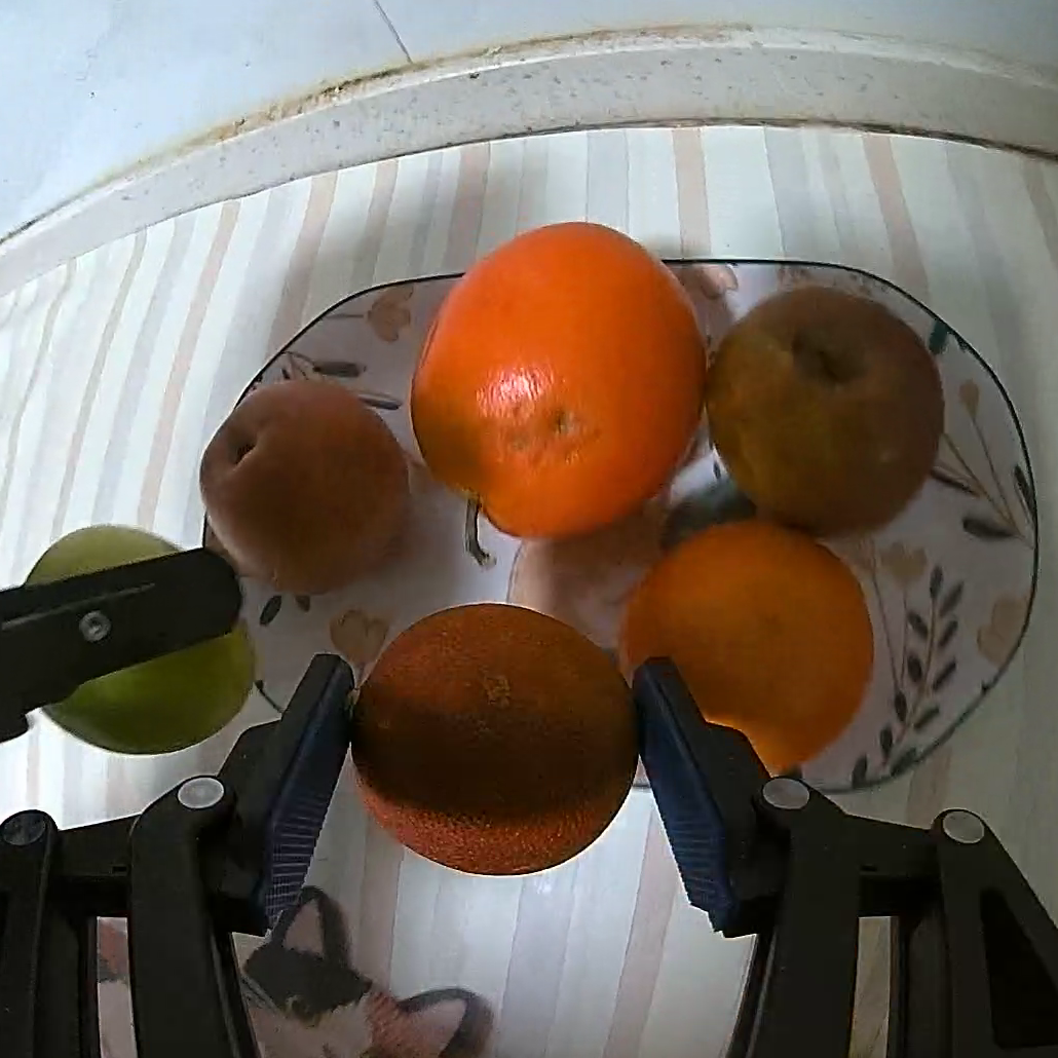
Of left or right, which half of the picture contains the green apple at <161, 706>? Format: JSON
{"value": "left"}
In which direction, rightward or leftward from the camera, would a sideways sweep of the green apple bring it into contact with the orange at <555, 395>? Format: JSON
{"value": "rightward"}
